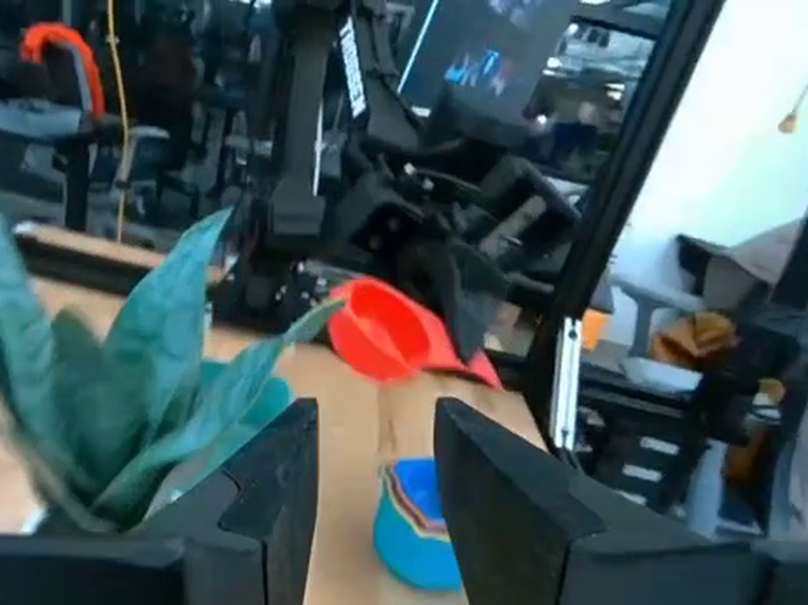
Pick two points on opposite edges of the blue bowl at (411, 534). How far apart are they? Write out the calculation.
Real span ≈ 8.6 cm
Edge pixels: (395, 463), (423, 587)
Span in pixels = √((423 − 395)² + (587 − 463)²) = 127 px
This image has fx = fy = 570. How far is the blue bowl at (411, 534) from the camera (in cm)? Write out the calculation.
Distance from the camera = focal length × real span ÷ span in pixels = 570 × 8.6 ÷ 127 = 38.6 cm
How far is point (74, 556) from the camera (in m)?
0.035
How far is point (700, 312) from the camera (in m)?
1.448
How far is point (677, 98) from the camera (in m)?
0.564
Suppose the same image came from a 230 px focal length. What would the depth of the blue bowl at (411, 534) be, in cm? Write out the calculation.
Distance from the camera = focal length × real span ÷ span in pixels = 230 × 8.6 ÷ 127 = 15.6 cm
